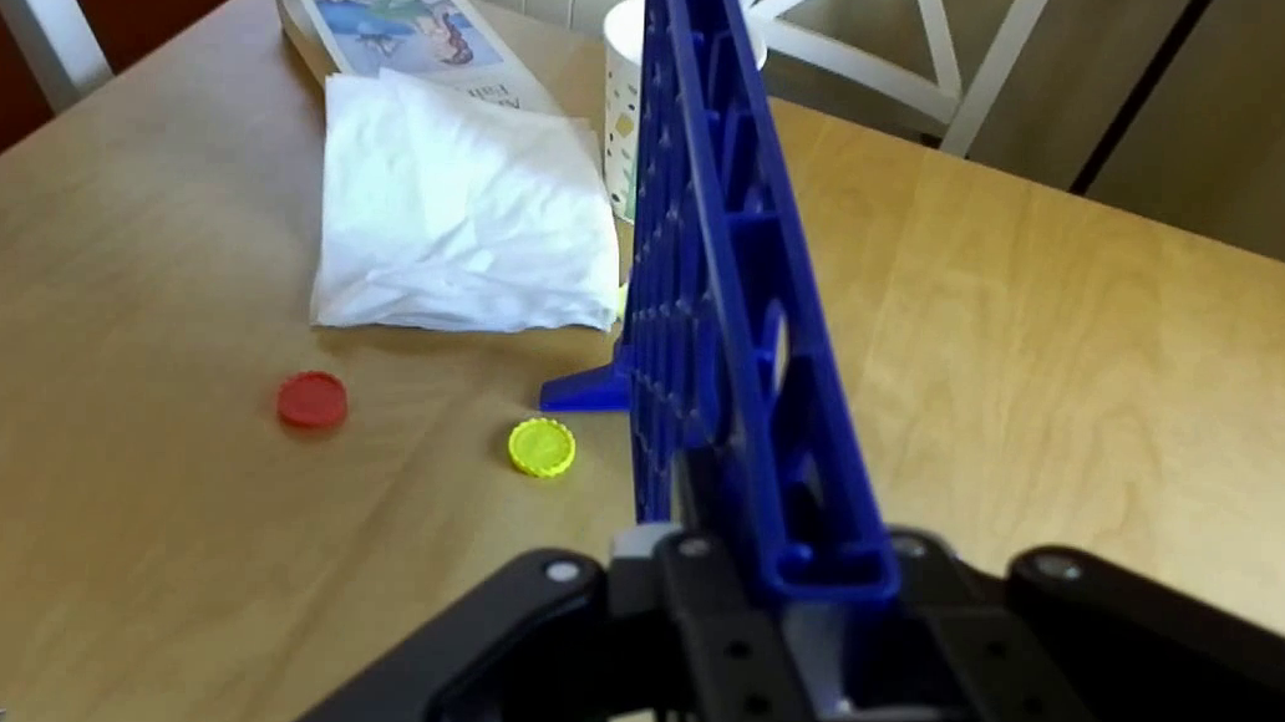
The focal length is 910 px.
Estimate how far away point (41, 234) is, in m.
0.498
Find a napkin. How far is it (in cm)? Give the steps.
Location: (470, 232)
Opposite edges: (323, 197), (609, 207)
Apparent span = √((609 − 323)² + (207 − 197)²) = 286 px
Physical span ≈ 16.5 cm
Depth = focal length × physical span / apparent span = 910 × 16.5 / 286 = 52.5 cm
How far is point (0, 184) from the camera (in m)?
0.518
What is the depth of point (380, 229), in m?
0.515
